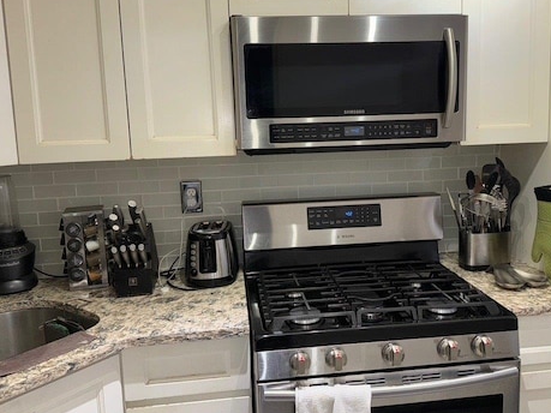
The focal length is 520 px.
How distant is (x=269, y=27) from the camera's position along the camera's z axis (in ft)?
5.23

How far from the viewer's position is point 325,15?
5.41 feet

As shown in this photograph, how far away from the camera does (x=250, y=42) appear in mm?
1598

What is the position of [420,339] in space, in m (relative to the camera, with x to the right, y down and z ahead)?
(0.41, 0.37, 1.46)

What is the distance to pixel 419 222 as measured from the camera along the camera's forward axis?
2.00 m

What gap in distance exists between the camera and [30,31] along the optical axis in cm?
159

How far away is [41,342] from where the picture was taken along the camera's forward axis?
177 centimetres

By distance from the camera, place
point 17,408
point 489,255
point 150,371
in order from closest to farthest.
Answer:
1. point 17,408
2. point 150,371
3. point 489,255

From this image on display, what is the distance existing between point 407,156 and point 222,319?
1.01 metres

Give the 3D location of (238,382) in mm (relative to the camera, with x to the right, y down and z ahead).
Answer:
(-104, 497, 1507)

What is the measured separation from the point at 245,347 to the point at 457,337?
1.96 feet

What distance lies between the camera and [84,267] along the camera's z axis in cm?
183

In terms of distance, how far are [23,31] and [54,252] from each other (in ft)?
2.68

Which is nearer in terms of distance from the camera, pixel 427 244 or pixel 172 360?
pixel 172 360

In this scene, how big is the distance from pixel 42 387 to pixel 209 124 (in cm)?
88

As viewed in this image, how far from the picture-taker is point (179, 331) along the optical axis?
146 cm

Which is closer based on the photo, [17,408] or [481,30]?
[17,408]

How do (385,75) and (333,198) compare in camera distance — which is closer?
(385,75)

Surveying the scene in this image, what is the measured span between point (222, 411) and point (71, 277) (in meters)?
0.72

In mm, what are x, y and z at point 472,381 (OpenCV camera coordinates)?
(547, 484, 1447)

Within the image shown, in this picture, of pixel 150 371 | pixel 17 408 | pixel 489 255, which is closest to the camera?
pixel 17 408

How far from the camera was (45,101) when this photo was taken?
163 cm

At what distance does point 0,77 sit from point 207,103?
605mm
